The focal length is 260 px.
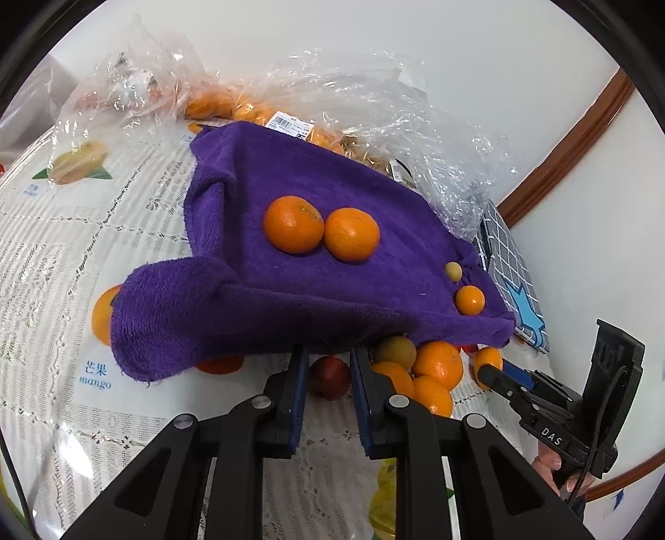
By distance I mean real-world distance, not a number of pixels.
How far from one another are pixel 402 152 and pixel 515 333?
0.332m

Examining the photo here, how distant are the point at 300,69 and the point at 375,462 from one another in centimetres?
45.2

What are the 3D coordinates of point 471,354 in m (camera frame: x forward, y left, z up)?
(0.231, -0.149, -0.069)

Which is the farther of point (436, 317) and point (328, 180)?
point (328, 180)

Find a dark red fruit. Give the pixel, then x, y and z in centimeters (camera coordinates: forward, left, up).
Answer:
(331, 376), at (11.8, -0.1, -4.3)

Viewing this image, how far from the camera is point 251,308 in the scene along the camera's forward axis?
0.323 feet

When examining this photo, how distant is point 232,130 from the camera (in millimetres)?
183

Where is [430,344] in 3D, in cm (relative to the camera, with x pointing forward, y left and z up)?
(16.8, -7.2, -4.0)

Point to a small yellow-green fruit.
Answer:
(453, 272)

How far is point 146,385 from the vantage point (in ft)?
0.274

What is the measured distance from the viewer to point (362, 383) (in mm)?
91

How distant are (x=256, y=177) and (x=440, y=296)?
21.4 centimetres

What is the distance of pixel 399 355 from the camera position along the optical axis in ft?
0.479

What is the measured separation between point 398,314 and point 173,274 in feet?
0.378

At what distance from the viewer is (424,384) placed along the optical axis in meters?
0.139

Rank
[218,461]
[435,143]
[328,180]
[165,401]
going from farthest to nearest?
[435,143] > [328,180] > [165,401] > [218,461]

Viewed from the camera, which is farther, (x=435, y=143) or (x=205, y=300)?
(x=435, y=143)

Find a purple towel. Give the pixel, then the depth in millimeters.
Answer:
(299, 280), 163 millimeters

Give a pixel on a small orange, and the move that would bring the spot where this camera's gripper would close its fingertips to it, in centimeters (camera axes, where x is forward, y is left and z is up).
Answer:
[470, 300], offset (11.0, -14.9, 2.1)

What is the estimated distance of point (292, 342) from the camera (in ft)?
0.416

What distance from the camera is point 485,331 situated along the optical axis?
0.215 metres
